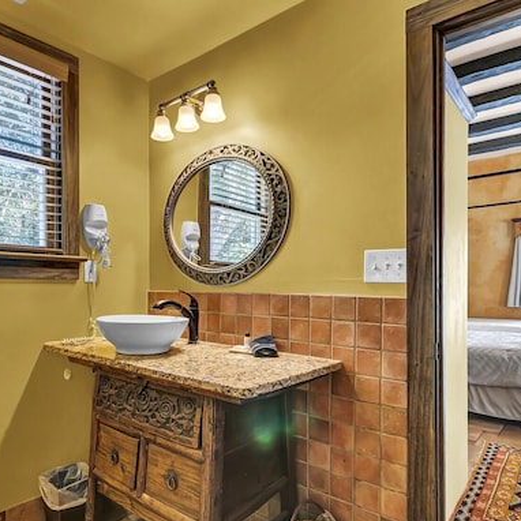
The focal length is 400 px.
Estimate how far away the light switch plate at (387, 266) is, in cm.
147.4
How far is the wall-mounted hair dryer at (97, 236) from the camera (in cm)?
202.7
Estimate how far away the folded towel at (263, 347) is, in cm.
163.7
